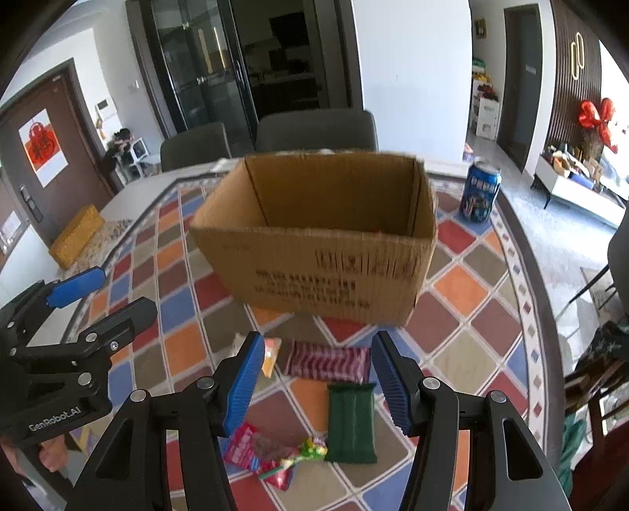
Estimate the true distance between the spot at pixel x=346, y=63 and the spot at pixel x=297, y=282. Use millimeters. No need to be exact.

1301 mm

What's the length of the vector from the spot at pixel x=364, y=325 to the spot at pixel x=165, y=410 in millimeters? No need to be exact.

250 mm

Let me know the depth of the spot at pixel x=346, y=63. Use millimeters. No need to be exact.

917 mm

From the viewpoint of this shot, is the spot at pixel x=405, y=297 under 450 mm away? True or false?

true

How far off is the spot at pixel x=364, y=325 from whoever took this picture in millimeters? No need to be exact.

286 mm

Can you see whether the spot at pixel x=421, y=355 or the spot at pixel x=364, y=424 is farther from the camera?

the spot at pixel x=421, y=355

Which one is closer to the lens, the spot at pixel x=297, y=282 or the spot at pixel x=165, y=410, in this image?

the spot at pixel x=165, y=410

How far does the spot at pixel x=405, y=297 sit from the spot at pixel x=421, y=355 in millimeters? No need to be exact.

89 mm

